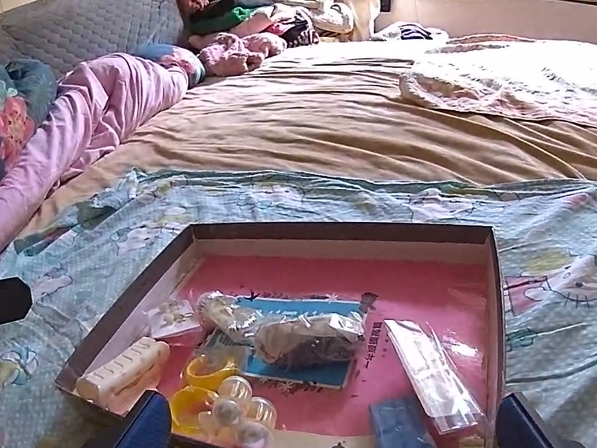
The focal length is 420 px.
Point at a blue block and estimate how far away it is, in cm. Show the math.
Location: (403, 446)
Opposite edges: (375, 441), (427, 430)
Span in pixels = √((427 − 375)² + (441 − 430)²) = 53 px
Actual span ≈ 2.8 cm
Distance = focal length × actual span / span in pixels = 420 × 2.8 / 53 = 22.2 cm
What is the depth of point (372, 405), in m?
0.230
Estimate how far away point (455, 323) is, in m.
0.302
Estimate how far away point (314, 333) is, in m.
0.276
